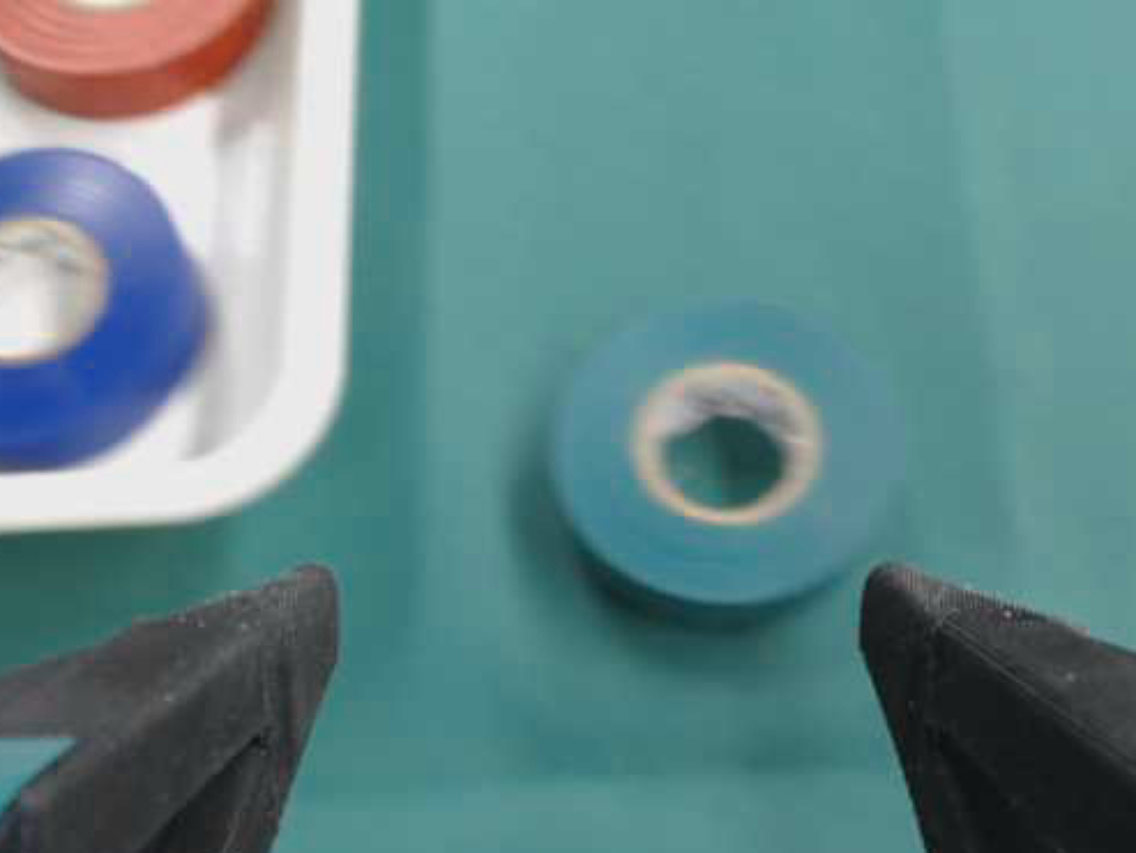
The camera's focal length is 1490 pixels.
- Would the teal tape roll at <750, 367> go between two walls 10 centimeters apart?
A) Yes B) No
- A) Yes
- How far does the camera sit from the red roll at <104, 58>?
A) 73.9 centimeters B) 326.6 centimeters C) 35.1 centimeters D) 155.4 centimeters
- C) 35.1 centimeters
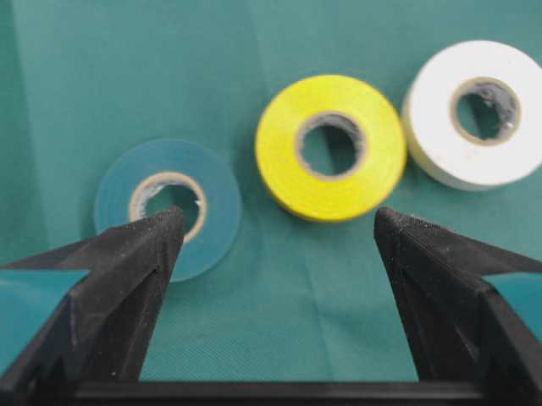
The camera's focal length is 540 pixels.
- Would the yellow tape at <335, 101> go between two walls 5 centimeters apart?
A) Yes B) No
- B) No
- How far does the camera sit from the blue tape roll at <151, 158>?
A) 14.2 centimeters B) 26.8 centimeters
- B) 26.8 centimeters
